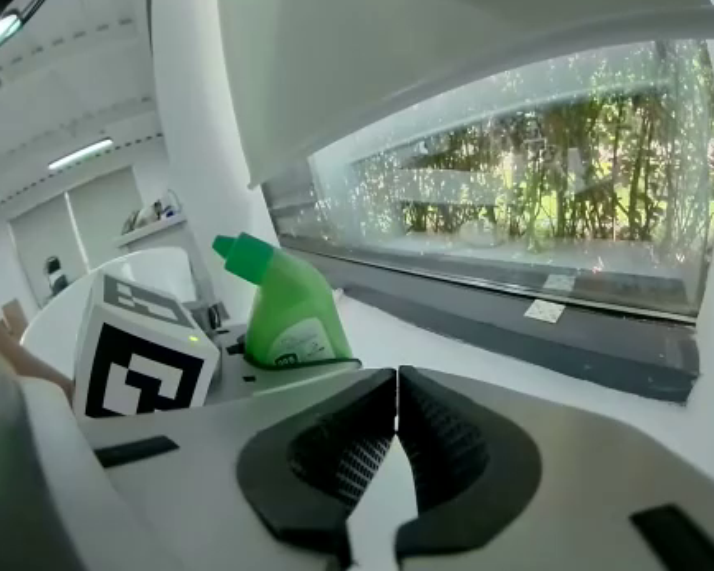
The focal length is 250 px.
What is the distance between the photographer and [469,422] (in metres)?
0.07

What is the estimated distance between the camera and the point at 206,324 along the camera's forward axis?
17.7 cm

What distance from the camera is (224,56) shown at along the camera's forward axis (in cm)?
46.2

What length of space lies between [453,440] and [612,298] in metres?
0.31

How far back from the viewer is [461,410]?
71 millimetres

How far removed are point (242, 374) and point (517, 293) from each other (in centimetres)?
33.4

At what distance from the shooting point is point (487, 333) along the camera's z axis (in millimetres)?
288

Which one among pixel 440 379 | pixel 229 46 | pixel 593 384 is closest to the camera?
pixel 440 379

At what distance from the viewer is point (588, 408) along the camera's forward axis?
17.7cm

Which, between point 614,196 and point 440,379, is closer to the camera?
point 440,379

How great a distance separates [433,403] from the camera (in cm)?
8.1

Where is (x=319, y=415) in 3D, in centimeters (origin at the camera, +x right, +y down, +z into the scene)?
(-1.2, 4.0, 7.5)

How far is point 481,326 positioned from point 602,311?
15.2 centimetres

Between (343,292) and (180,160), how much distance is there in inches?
21.07

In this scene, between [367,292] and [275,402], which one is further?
[367,292]

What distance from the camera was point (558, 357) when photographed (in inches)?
8.58

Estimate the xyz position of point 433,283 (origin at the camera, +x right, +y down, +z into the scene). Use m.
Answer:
(0.129, -0.001, 0.409)

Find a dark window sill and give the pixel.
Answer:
(609, 344)

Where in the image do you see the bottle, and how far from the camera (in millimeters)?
(290, 311), 172 millimeters
